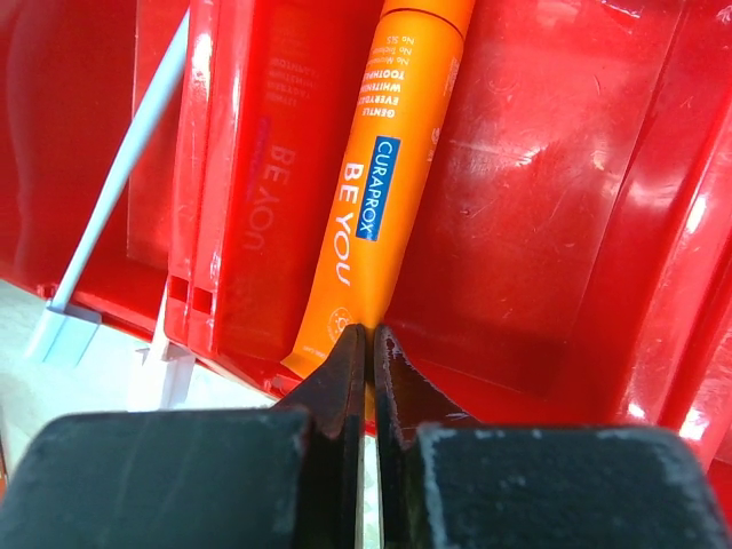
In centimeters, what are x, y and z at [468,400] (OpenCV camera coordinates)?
(3.5, 4.5, 17.0)

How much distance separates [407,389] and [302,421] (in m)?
0.06

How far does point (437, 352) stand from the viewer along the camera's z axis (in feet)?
0.62

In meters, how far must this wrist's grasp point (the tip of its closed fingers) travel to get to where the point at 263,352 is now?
0.04

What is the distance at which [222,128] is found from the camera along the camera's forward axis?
4.54 inches

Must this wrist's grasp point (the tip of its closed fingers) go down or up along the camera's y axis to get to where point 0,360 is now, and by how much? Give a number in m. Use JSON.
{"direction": "down", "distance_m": 0.036}

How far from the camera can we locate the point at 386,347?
11.9 cm

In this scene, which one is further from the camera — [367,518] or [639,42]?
[367,518]

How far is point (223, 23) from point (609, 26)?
0.12 meters

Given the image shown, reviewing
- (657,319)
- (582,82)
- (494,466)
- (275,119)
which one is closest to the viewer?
(494,466)

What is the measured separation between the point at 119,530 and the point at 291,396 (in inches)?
2.33

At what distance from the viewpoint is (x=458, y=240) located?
0.18 m

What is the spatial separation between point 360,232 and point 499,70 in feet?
0.26

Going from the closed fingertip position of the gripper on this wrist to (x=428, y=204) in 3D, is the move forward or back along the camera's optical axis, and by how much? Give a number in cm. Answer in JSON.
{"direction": "forward", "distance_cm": 2.8}

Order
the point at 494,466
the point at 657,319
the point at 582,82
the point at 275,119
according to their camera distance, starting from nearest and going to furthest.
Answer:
1. the point at 494,466
2. the point at 657,319
3. the point at 275,119
4. the point at 582,82

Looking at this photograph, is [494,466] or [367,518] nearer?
[494,466]

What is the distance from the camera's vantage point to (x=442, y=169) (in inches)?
6.80

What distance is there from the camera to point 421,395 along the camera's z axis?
0.09m

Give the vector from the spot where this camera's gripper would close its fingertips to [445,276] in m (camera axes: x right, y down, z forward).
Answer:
(0.030, -0.020, 0.032)

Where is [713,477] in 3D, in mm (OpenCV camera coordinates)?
(110, 64, 144)

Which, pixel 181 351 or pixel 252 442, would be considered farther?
pixel 181 351

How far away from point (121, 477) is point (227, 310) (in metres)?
0.10

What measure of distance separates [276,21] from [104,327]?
8.62 inches

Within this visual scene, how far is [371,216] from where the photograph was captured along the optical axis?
0.14m

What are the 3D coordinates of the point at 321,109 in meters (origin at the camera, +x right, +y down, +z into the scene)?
(-0.017, -0.054, 0.140)

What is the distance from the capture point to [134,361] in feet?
0.58

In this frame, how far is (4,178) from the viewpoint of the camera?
173mm
